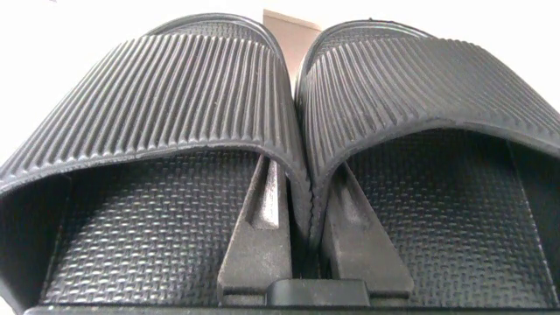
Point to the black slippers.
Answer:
(193, 96)

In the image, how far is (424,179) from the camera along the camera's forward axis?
10.9 cm
